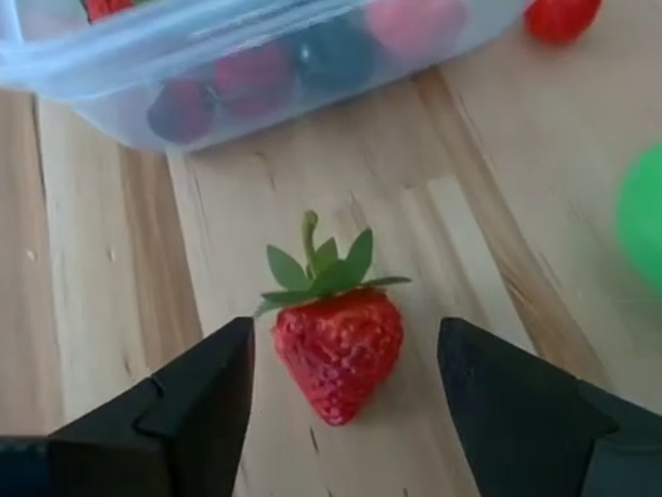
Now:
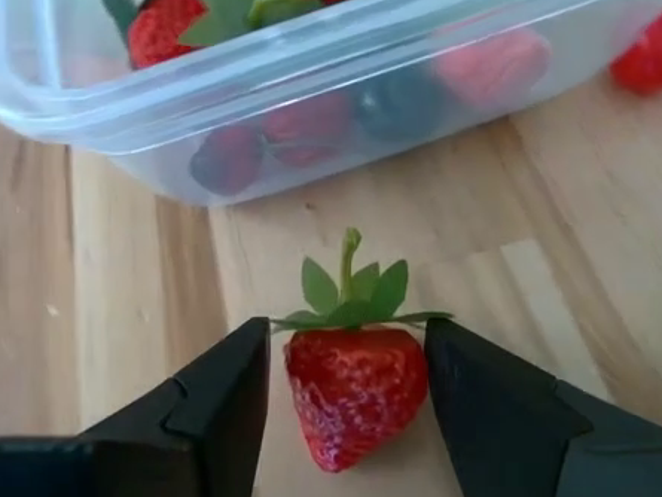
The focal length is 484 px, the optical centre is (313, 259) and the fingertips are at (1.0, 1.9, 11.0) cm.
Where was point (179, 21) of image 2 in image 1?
out of view
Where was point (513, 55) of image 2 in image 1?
[433, 9]
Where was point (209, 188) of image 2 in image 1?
[166, 138]
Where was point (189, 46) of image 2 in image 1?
[138, 2]
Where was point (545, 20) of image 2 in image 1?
out of view
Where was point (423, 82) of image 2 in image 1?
[354, 35]
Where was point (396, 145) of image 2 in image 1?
[333, 95]
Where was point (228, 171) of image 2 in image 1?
[183, 123]
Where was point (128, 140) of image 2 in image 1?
[87, 87]
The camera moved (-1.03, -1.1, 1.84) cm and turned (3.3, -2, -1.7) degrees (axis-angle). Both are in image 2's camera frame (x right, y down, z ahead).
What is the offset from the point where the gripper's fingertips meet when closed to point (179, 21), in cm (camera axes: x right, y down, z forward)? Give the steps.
In image 1: out of view, so can't triangulate
Depth ~ 13.2 cm
Right of the camera = (x - centre x) * depth / focal length = (179 - 313) * 13.2 / 484 = -3.7 cm
Down from the camera = (y - centre y) * depth / focal length = (21 - 259) * 13.2 / 484 = -6.5 cm
From the fingertips = (right, down, depth) - fingertips = (-3.7, -6.5, 13.2) - (1.0, 1.9, 11.0) = (-4.7, -8.4, 2.2) cm
Would closing now pinch that exact spot? no
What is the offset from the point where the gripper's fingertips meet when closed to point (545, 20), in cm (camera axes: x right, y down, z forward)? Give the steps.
In image 1: out of view, so can't triangulate
Depth ~ 9.7 cm
Right of the camera = (x - centre x) * depth / focal length = (545 - 313) * 9.7 / 484 = 4.6 cm
Down from the camera = (y - centre y) * depth / focal length = (20 - 259) * 9.7 / 484 = -4.8 cm
From the fingertips = (right, down, depth) - fingertips = (4.6, -4.8, 9.7) - (1.0, 1.9, 11.0) = (3.6, -6.7, -1.3) cm
Would closing now pinch that exact spot? no
